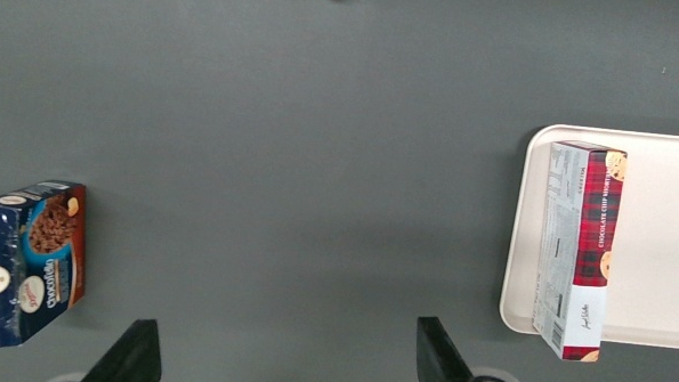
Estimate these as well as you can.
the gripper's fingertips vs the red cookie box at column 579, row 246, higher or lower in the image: lower
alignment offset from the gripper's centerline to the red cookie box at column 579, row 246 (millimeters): right by 291, down by 70
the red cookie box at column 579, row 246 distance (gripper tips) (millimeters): 418
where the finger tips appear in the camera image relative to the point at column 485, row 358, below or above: above
